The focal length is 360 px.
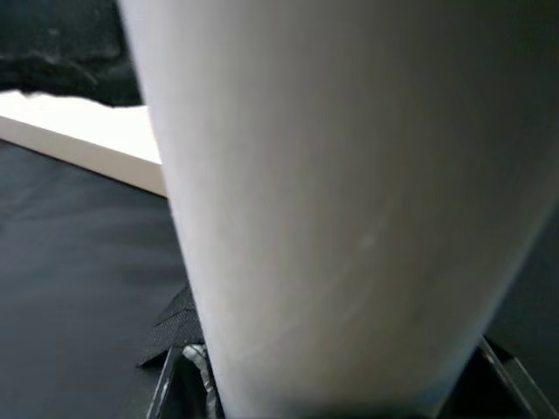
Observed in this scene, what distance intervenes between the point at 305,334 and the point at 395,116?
3.5 centimetres

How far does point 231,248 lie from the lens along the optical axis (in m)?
0.051

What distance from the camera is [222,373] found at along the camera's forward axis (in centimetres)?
6.4

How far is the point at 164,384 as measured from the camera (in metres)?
0.060

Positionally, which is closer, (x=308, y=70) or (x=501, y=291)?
(x=308, y=70)

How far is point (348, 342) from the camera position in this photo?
0.055m

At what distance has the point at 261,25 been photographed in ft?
0.117

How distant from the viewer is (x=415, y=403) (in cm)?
6.5

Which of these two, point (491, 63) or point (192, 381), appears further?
point (192, 381)

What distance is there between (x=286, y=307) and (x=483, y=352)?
4.0 cm

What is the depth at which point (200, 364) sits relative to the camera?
6.6 centimetres

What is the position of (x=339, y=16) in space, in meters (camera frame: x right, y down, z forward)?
(0.005, -0.019, 0.034)

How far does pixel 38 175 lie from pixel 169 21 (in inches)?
10.64

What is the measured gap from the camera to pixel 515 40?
0.035 m

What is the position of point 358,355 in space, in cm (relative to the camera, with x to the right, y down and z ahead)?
(1.1, 2.2, 5.7)

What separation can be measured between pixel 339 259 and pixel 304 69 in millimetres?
24

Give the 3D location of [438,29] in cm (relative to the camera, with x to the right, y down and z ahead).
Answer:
(1.4, -1.8, 3.4)

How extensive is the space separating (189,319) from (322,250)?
0.039 metres

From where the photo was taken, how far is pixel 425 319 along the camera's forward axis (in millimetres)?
54

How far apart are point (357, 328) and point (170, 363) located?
34mm

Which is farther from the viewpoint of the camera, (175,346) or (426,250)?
(175,346)
